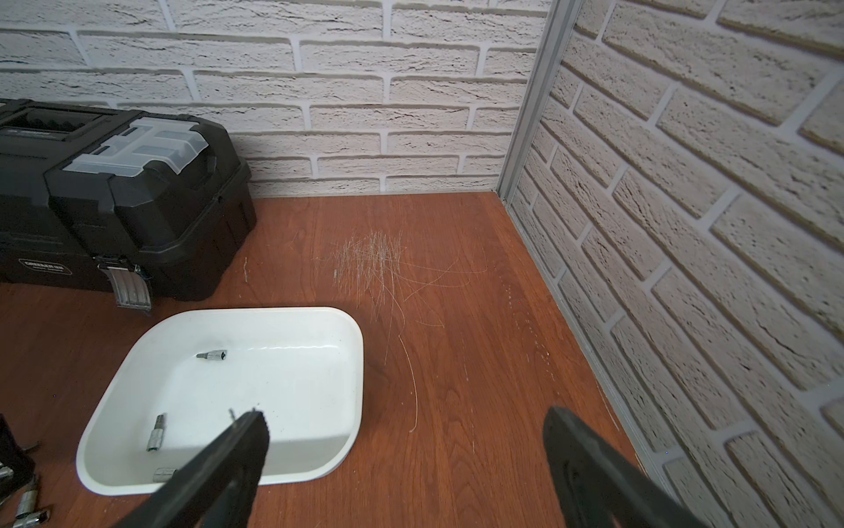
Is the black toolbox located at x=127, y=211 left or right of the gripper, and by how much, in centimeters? 30.3 cm to the left, approximately.
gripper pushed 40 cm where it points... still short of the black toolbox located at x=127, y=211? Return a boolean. false
